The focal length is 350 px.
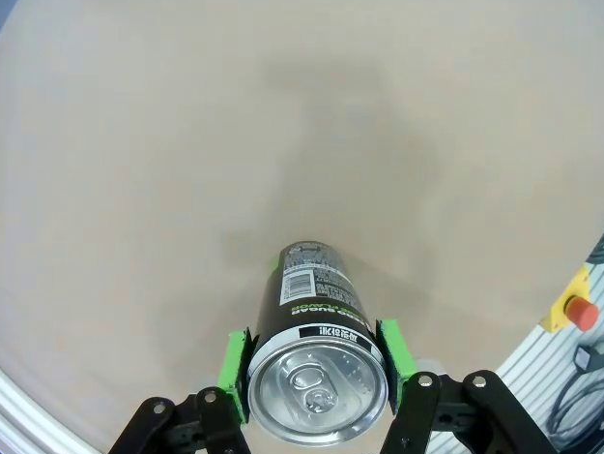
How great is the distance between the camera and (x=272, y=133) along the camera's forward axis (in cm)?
23.6

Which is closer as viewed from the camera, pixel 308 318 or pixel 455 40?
pixel 308 318

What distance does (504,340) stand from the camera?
0.278 metres

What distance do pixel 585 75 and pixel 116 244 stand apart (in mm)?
430

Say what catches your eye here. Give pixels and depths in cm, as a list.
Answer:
- can (319,314): 12.0 cm

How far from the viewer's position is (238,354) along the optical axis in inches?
4.84

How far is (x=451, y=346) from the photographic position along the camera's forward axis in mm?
278

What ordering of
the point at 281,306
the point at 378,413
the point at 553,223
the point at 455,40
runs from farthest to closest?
1. the point at 553,223
2. the point at 455,40
3. the point at 281,306
4. the point at 378,413

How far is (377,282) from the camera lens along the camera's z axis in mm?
263

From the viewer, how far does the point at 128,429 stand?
0.084 metres

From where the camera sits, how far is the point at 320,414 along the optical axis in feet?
0.364

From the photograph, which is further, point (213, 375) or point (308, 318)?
point (213, 375)

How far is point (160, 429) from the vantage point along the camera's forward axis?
8.7 centimetres

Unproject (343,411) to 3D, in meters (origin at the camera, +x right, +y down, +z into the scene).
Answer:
(0.015, 0.065, 0.111)

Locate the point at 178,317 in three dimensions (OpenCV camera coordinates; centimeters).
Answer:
(-10.2, 7.4, 27.0)

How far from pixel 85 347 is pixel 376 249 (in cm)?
28.3

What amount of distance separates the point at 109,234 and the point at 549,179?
1.197 ft

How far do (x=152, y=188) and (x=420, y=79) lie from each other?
0.211m
